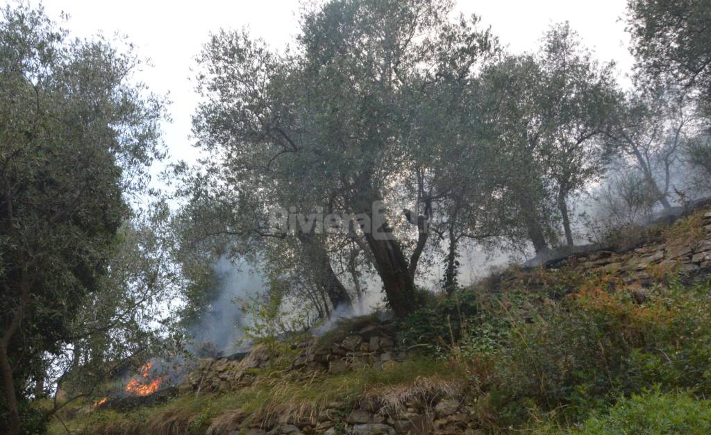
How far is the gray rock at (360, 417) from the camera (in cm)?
729.7
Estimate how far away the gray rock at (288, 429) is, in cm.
764.5
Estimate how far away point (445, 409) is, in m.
6.707
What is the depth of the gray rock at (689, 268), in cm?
856.2
